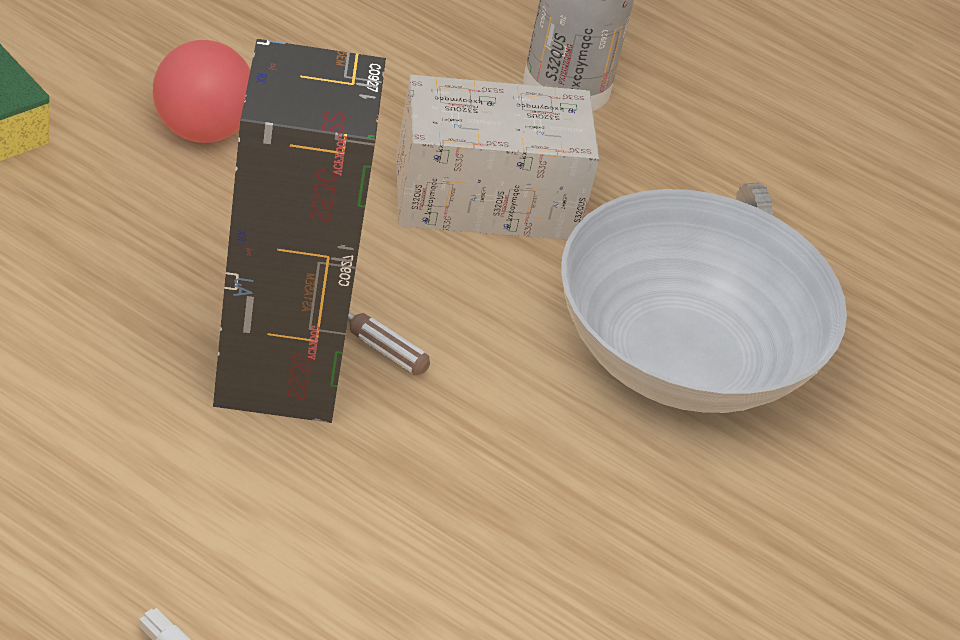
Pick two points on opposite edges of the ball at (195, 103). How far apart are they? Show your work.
Actual size ≈ 6.6 cm
Opposite edges: (189, 140), (208, 40)
Size in pixels = √((208 - 189)² + (140 - 40)²) = 102 px
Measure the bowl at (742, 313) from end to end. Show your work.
Actual size ≈ 17.4 cm
Opposite edges: (562, 264), (840, 340)
Size in pixels = √((840 - 562)² + (340 - 264)²) = 288 px
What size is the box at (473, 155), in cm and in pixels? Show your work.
Actual size ≈ 13.0 cm
Opposite edges: (398, 149), (596, 167)
Size in pixels = √((596 - 398)² + (167 - 149)²) = 199 px
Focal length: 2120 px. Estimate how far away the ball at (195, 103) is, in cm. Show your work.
Depth = focal length · actual size / size in pixels = 2120 · 6.6 / 102 = 137.2 cm
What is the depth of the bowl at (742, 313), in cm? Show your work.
Depth = focal length · actual size / size in pixels = 2120 · 17.4 / 288 = 128.1 cm
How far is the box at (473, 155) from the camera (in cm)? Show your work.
Depth = focal length · actual size / size in pixels = 2120 · 13.0 / 199 = 138.5 cm
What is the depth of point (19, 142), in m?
1.356
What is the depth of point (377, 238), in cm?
136.1
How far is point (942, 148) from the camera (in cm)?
151.8
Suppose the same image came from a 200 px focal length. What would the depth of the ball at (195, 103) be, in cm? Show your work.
Depth = focal length · actual size / size in pixels = 200 · 6.6 / 102 = 12.9 cm
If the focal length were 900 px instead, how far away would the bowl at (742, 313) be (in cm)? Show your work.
Depth = focal length · actual size / size in pixels = 900 · 17.4 / 288 = 54.4 cm
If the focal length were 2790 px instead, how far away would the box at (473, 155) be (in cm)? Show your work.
Depth = focal length · actual size / size in pixels = 2790 · 13.0 / 199 = 182.3 cm
